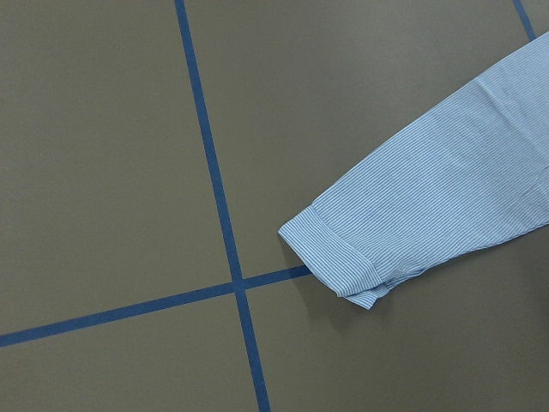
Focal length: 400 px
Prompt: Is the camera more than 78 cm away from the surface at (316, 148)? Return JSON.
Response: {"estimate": false}

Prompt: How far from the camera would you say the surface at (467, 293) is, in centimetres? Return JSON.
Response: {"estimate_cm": 39.3}

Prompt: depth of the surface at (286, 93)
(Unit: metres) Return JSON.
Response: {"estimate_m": 0.421}

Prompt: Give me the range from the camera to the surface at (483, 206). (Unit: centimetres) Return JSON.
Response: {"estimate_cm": 41.1}

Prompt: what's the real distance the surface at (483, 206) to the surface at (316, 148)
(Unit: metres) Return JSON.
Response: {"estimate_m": 0.182}

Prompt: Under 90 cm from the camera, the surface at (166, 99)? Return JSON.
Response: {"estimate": true}

